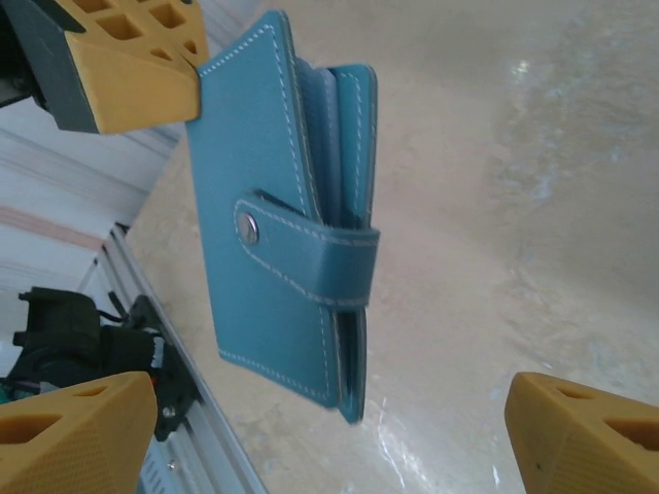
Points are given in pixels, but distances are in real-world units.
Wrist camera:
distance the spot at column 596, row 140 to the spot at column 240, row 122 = 9.3 inches.
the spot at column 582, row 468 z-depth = 2.7 inches.
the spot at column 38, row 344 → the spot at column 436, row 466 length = 13.6 inches.
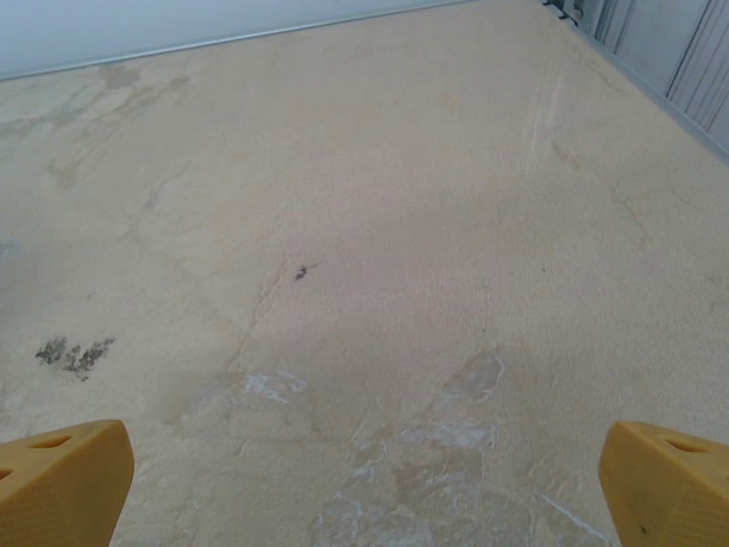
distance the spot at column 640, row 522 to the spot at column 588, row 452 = 3.0 inches.
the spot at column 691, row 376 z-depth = 6.6 inches.
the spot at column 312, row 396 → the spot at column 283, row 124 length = 7.1 inches.
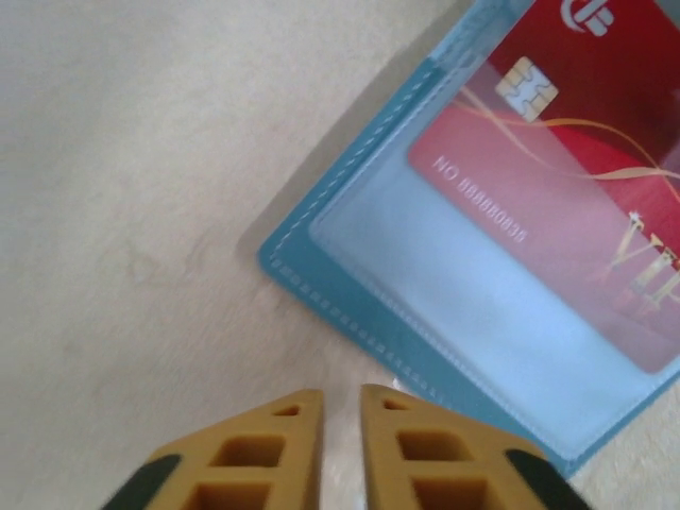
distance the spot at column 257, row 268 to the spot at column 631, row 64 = 3.6 inches.
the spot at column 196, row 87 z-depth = 3.6 inches.
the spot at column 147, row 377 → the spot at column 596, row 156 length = 4.7 inches.
